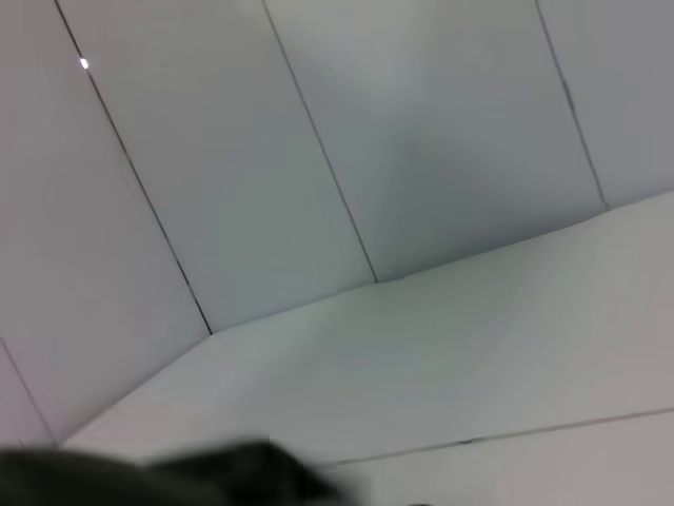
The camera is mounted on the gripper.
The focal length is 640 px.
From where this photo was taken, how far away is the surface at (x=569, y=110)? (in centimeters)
Approx. 93.1 centimetres.

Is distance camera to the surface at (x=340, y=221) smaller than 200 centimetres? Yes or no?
Yes.

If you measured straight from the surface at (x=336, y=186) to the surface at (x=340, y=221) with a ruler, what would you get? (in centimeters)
Approx. 6.4 centimetres.

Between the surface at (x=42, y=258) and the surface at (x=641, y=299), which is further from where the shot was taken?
The surface at (x=42, y=258).

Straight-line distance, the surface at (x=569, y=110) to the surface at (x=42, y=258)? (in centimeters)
Approx. 84.2 centimetres.

